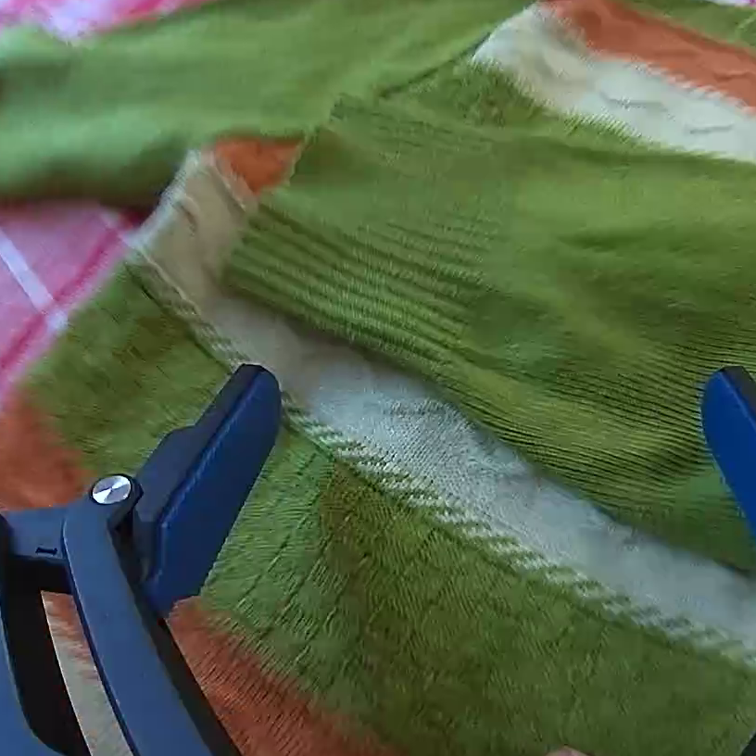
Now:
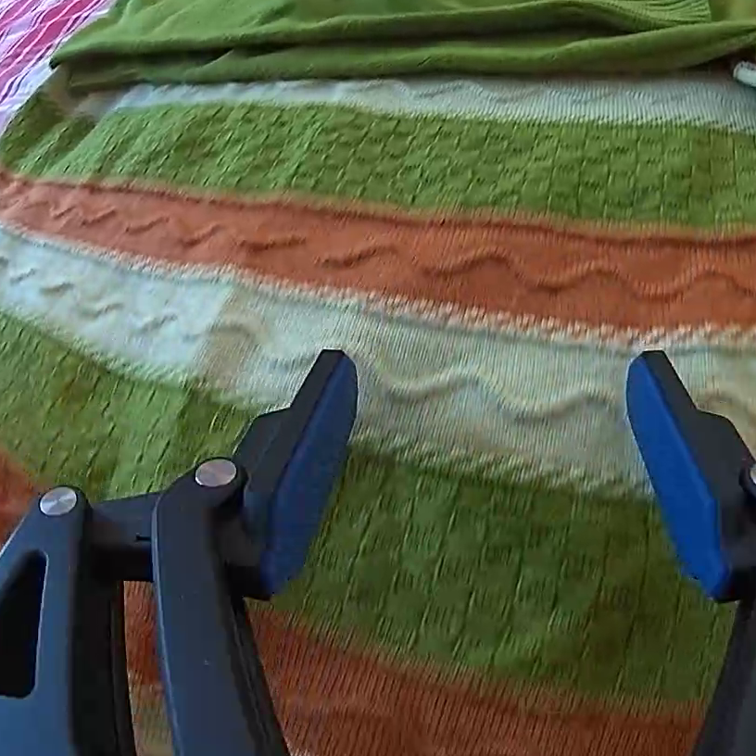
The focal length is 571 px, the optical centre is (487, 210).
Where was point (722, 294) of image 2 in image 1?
out of view
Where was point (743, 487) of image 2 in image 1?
on the gripper
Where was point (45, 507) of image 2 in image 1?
on the gripper
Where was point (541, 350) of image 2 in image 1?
out of view
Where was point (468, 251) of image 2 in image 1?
out of view
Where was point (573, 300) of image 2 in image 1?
out of view
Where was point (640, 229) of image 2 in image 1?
out of view
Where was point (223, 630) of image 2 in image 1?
on the gripper
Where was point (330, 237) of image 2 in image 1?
out of view
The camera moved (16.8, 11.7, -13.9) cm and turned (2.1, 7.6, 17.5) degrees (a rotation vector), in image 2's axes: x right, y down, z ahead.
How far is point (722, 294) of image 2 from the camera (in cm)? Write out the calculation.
Match in image 1: out of view, so can't triangulate
Depth by eye ≈ 13.7 cm
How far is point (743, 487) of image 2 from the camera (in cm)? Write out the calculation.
Match in image 1: it moves with the camera, so can't triangulate
Depth by eye ≈ 7.0 cm
